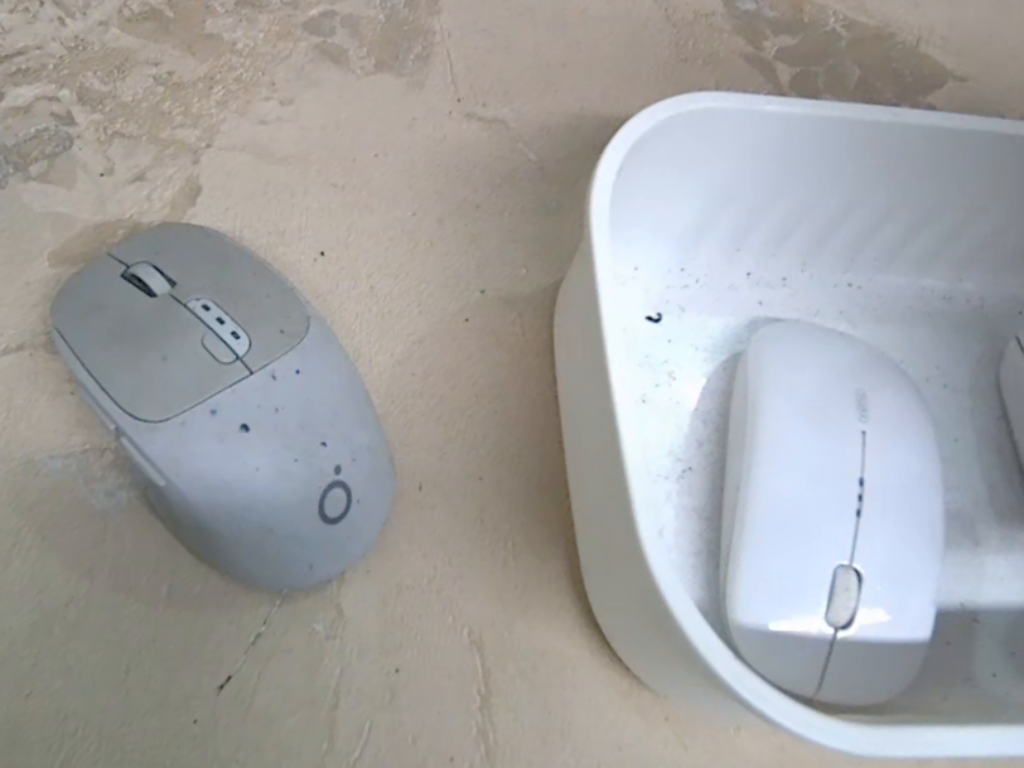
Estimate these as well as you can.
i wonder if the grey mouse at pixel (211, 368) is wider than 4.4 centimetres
yes
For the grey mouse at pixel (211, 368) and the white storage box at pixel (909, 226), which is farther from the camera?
the white storage box
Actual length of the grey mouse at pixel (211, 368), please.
around 10.4 centimetres
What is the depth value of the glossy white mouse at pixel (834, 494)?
around 22.9 centimetres
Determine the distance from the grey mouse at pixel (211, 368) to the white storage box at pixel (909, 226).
around 23.2 centimetres
